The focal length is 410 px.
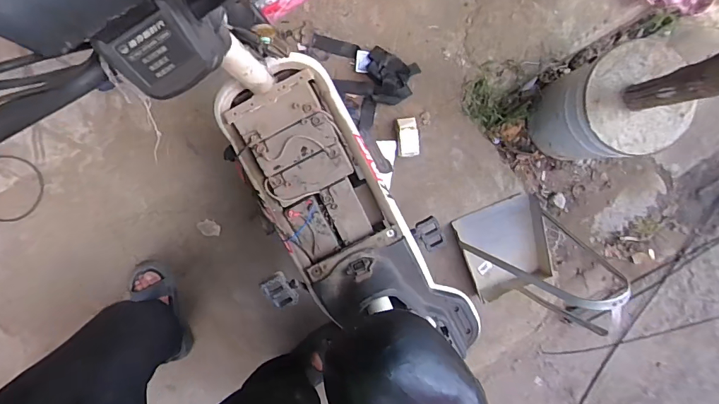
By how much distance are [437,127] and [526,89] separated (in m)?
0.370

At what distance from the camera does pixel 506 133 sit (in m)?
1.320

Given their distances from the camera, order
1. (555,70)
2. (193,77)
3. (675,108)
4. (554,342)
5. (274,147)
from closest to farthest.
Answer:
(193,77)
(274,147)
(675,108)
(555,70)
(554,342)

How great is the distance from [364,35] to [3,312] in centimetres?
125.0

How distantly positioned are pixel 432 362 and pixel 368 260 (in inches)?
13.69

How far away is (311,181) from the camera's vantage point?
2.983 ft

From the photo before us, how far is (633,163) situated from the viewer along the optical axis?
4.900 feet

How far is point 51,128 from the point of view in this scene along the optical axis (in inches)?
42.32

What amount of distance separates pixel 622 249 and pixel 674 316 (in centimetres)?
40.0

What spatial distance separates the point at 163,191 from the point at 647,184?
162.8 cm

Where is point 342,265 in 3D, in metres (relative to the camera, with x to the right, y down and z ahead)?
(-0.038, 0.140, 0.907)

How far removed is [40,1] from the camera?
0.283 metres

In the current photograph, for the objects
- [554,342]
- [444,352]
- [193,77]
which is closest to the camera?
[193,77]

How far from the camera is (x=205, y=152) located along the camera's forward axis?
111.5cm

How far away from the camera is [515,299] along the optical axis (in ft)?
4.615

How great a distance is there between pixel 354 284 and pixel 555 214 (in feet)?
2.930

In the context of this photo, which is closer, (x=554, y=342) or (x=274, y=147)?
(x=274, y=147)

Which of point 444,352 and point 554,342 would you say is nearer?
point 444,352

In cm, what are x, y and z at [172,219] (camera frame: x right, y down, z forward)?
(-51.1, 4.7, 113.3)

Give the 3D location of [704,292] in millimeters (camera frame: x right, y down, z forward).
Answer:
(1372, 361, 1647)

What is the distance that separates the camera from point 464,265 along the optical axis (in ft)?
4.314

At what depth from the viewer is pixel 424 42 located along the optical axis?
46.47 inches
